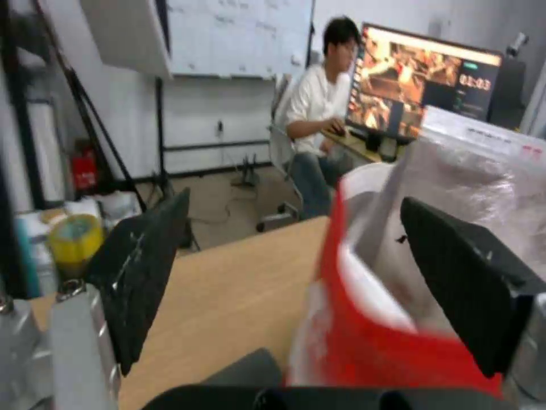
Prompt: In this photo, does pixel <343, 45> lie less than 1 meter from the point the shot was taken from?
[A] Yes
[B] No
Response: [B]

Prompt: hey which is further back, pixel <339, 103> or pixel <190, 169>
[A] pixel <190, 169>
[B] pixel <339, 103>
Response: [A]

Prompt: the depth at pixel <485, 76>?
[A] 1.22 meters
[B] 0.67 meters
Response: [A]

